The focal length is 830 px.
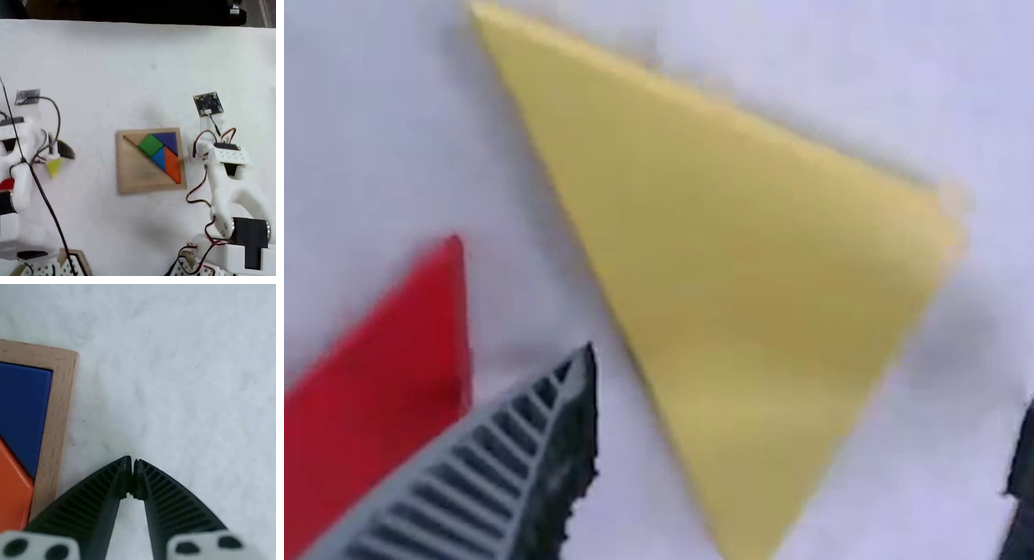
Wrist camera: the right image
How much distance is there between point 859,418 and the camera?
12.2 cm

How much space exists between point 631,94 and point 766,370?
44mm

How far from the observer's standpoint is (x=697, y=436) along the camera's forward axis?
12.3 cm

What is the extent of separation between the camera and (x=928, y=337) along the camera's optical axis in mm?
121

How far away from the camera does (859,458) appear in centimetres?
13.0

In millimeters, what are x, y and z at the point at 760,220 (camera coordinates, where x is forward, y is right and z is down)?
(109, 13, -8)

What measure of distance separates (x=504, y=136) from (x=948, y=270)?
0.207 ft

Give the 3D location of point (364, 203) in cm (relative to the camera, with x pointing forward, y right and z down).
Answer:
(11.2, -4.0, -1.0)

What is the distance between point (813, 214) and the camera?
0.358ft

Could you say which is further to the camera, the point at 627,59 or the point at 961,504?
the point at 961,504

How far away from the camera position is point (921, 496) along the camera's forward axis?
13.3 centimetres

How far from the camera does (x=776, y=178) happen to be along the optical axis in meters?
0.107

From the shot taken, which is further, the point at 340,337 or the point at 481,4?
the point at 340,337

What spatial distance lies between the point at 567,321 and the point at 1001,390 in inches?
2.56

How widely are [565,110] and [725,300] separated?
3.4cm

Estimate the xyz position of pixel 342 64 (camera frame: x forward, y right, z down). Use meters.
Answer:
(0.104, -0.041, -0.027)

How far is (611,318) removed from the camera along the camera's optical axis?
119mm

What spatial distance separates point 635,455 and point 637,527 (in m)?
0.014

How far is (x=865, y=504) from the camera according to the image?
0.438ft

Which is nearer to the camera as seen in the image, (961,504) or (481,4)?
(481,4)

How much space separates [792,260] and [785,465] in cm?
3.3
